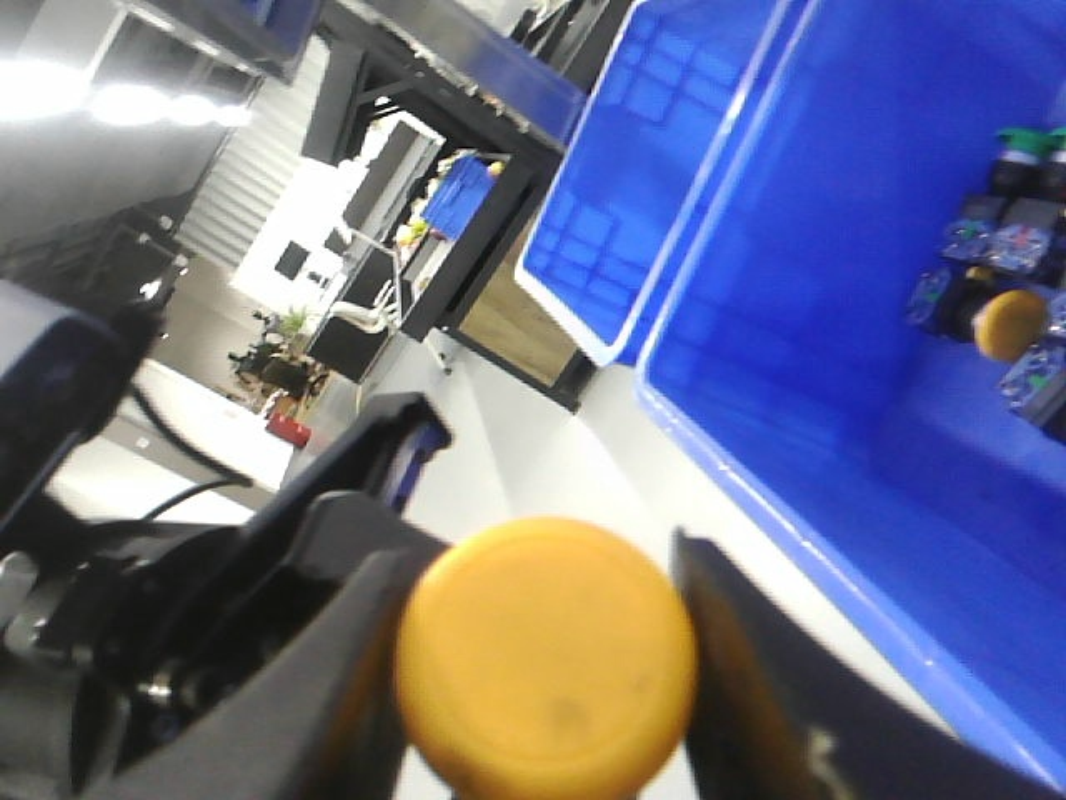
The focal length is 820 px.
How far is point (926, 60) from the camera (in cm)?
46.2
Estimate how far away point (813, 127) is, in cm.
46.1
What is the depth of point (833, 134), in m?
0.46
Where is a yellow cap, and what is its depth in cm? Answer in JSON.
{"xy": [547, 654], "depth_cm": 10.0}
